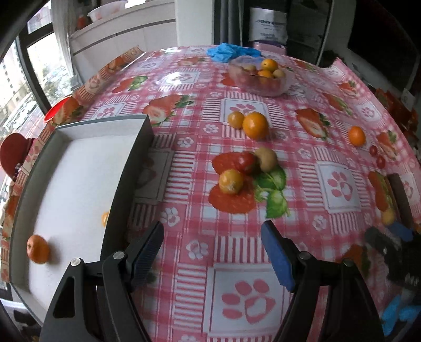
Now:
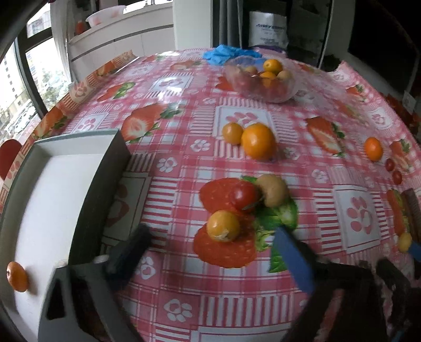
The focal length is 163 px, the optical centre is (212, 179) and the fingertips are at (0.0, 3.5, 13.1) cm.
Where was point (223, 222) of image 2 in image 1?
[230, 176]
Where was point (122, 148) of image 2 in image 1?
[150, 129]
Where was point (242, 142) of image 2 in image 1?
[243, 126]
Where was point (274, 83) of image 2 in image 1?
[269, 80]
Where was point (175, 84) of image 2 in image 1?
[185, 78]
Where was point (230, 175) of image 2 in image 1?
[234, 150]
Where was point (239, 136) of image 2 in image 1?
[241, 122]
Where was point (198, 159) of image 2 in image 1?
[210, 138]
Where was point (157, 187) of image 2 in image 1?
[178, 158]
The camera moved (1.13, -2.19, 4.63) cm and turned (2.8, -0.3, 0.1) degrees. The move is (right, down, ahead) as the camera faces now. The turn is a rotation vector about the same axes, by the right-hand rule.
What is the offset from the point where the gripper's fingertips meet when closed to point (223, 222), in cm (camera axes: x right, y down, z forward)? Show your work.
Match in image 1: (230, 176)
Lens distortion: small
Corrected for the turn = (230, 176) rotated by (-2.8, 0.3, -0.1) degrees = (231, 184)
Parallax in y = 184 - 222 = -38 px
Pixels from centre = 184 - 179 = 5 px
Depth = (focal length × move down - pixels from centre × move ahead) / parallax = (163 × (-2.19) - 5 × 4.63) / (-38) = (-356.97 - 23.15) / (-38) = -380.12 / (-38) = 10.0 cm
Right of the camera = (x - centre x) × depth / focal length = (223 - 212) × 10.0 / 163 = 0.7 cm
Down from the camera = (y - centre y) × depth / focal length = (222 - 179) × 10.0 / 163 = 2.6 cm
Offset = (right, down, depth) - fingertips = (0.7, 2.6, 10.0) - (0.0, 3.5, 13.1) = (0.7, -0.9, -3.1) cm
Between the fingers? maybe
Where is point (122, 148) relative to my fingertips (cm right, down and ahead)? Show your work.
Match in image 1: (150, 129)
Lens distortion: too large to triangulate
Estimated depth ≈ 13.8 cm
Right of the camera ≈ -8.7 cm
Down from the camera ≈ -3.1 cm
Offset = (right, down, depth) - fingertips = (-8.7, -3.1, 13.8) - (0.0, 3.5, 13.1) = (-8.7, -6.6, 0.7) cm
Between the fingers? no
